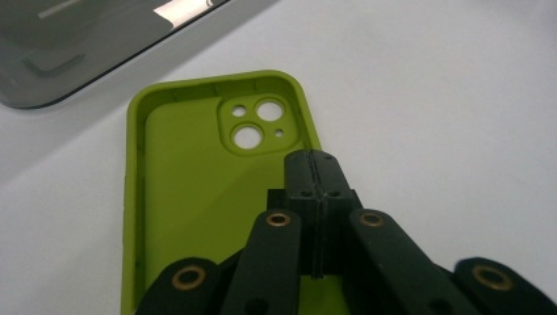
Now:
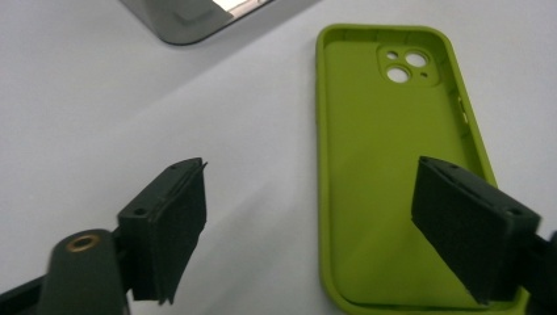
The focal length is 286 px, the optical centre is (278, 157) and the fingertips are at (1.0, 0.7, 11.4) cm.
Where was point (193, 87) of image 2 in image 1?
[47, 168]
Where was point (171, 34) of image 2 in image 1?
[19, 94]
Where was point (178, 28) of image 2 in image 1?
[30, 82]
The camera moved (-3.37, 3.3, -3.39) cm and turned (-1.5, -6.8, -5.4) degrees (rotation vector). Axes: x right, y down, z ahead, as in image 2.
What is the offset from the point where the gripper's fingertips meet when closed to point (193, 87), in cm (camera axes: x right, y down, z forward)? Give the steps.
In image 1: (47, 168)
Lens distortion: small
Corrected for the turn = (47, 168) rotated by (1.5, 6.8, 5.4) degrees = (99, 141)
Shift in x = 99 − 193 = -94 px
Pixels from centre = 99 − 278 = -179 px
Depth = (focal length × move right − pixels from centre × move ahead) ÷ shift = (286 × (-3.37) − (-179) × (-3.39)) ÷ (-94) = (-963.82 − 606.81) ÷ (-94) = -1570.63 ÷ (-94) = 16.7 cm
Right of the camera = (x − centre x) × depth ÷ focal length = (193 − 278) × 16.7 ÷ 286 = -5.0 cm
Down from the camera = (y − centre y) × depth ÷ focal length = (87 − 157) × 16.7 ÷ 286 = -4.1 cm
From the fingertips = (right, down, depth) − fingertips = (-5.0, -4.1, 16.7) − (1.0, 0.7, 11.4) = (-6.0, -4.8, 5.3) cm
Between the fingers? no
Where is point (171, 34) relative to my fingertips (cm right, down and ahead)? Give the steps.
In image 1: (19, 94)
Lens distortion: small
Corrected for the turn = (19, 94) rotated by (1.5, 6.8, 5.4) degrees = (80, 72)
Shift in x = 80 − 171 = -91 px
Pixels from centre = 80 − 278 = -198 px
Depth = (focal length × move right − pixels from centre × move ahead) ÷ shift = (286 × (-3.37) − (-198) × (-3.39)) ÷ (-91) = (-963.82 − 671.22) ÷ (-91) = -1635.04 ÷ (-91) = 18.0 cm
Right of the camera = (x − centre x) × depth ÷ focal length = (171 − 278) × 18.0 ÷ 286 = -6.7 cm
Down from the camera = (y − centre y) × depth ÷ focal length = (34 − 157) × 18.0 ÷ 286 = -7.7 cm
From the fingertips = (right, down, depth) − fingertips = (-6.7, -7.7, 18.0) − (1.0, 0.7, 11.4) = (-7.7, -8.4, 6.6) cm
Between the fingers? no
